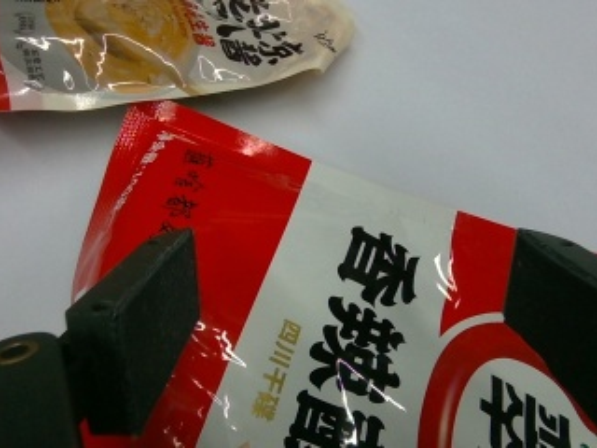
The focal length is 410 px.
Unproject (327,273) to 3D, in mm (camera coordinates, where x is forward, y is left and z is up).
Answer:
(124, -9, -15)

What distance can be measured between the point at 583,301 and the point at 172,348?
0.250 feet

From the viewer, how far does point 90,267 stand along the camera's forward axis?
11.1 cm

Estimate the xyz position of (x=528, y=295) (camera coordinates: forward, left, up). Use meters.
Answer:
(0.085, -0.050, -0.015)

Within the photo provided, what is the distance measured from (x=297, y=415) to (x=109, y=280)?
6.2cm

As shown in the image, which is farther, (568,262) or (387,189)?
(387,189)

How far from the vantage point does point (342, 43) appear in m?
0.17

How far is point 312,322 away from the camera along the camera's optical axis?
0.12 m

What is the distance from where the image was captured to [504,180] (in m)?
0.16

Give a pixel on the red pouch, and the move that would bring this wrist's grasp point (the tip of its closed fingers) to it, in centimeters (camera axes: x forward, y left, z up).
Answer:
[333,280], offset (1.2, 0.3, -1.1)

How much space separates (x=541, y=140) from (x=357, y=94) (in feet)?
0.28

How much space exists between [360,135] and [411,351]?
0.09 m

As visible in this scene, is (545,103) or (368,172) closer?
(368,172)

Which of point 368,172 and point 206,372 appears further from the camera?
point 368,172

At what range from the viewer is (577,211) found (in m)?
0.16

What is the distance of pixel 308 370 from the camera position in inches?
4.36

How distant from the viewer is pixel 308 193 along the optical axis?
0.14 m

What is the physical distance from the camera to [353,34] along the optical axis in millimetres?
199
